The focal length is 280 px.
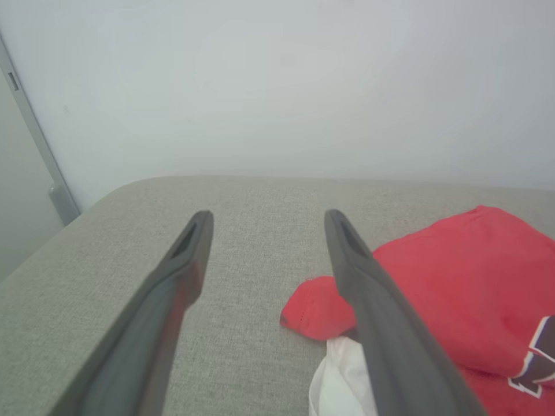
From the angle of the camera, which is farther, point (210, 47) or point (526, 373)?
point (210, 47)

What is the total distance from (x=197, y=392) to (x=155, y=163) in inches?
23.76

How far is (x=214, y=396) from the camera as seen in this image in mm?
196

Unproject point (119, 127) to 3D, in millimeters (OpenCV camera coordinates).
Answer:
(-371, -190, 654)

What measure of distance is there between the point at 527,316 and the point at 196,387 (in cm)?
25.1

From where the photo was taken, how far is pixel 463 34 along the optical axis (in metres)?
0.451

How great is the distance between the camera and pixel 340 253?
0.086 meters

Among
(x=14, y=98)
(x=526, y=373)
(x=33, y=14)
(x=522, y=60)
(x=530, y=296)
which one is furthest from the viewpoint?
(x=14, y=98)

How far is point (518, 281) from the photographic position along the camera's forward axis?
0.751 feet

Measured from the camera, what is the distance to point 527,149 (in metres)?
0.534

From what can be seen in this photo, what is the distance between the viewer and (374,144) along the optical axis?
57.8cm

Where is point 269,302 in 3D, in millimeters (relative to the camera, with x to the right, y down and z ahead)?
(-8, 84, 254)

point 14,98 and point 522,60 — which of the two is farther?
point 14,98

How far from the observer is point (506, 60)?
46.0cm

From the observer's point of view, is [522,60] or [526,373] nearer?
[526,373]

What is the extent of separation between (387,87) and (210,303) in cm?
48.2

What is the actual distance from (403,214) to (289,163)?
32.4cm

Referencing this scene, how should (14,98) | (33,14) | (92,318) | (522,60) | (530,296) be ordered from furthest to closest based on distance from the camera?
(14,98)
(33,14)
(522,60)
(92,318)
(530,296)

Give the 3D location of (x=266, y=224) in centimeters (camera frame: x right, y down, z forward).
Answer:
(-1.4, 2.0, 35.1)

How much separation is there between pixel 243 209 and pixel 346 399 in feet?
0.834

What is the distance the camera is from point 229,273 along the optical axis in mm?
286

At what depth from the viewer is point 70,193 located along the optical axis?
2.642ft

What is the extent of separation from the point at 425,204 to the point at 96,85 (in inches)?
27.23
